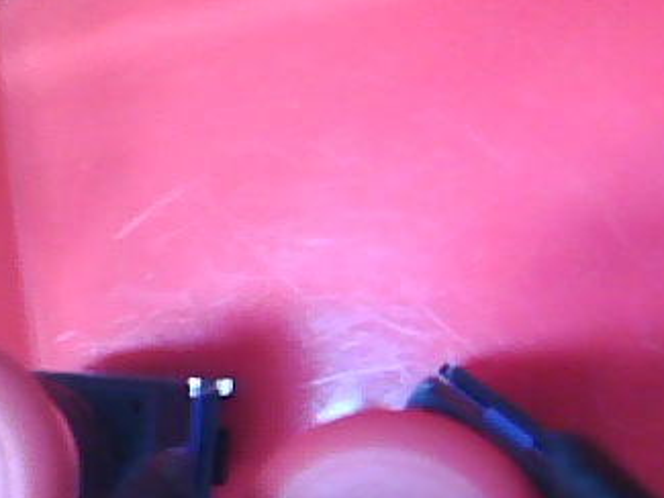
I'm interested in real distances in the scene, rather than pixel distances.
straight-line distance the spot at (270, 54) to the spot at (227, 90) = 11 mm
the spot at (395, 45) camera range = 196 mm
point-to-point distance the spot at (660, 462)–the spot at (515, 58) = 79 mm
